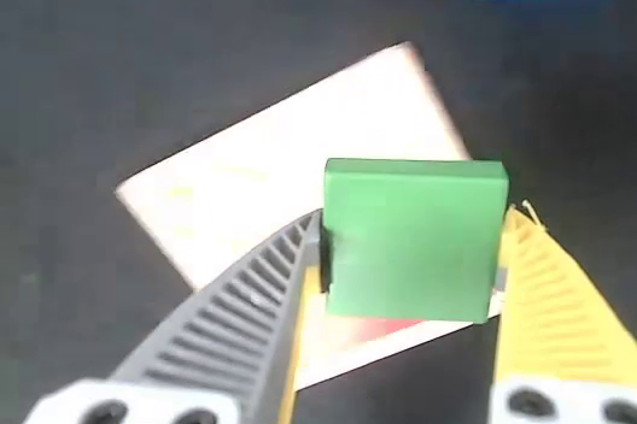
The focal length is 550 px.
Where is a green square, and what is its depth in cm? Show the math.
Position in the image: (398, 265)
Edges: (327, 233), (498, 242)
Span in the image = sqrt((498 - 327)^2 + (242 - 233)^2) = 171 px
True span: about 3.7 cm
Depth = focal length * true span / span in the image = 550 * 3.7 / 171 = 11.9 cm
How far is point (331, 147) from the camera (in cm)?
20.8
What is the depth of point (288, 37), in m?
0.193
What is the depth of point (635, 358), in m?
0.084
